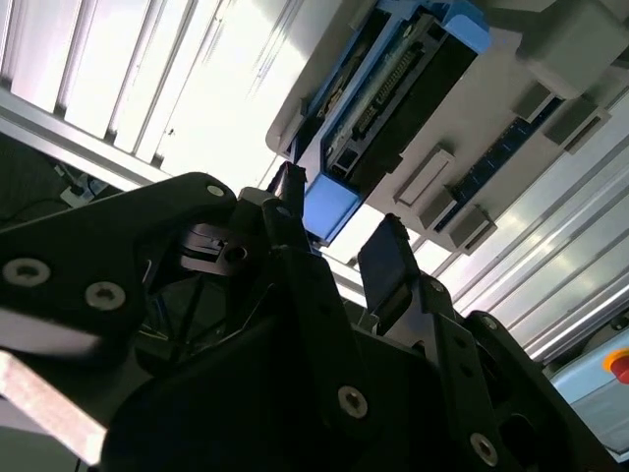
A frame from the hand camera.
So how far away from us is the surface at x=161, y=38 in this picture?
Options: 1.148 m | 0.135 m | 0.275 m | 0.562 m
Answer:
0.275 m
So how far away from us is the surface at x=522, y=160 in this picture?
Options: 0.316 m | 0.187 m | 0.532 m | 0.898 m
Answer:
0.316 m
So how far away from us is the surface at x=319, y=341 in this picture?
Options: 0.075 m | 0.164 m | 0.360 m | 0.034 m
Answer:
0.075 m
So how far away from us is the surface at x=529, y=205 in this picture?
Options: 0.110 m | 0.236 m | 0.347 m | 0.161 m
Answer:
0.347 m
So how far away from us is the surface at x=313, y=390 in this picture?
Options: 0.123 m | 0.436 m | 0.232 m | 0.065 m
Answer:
0.065 m
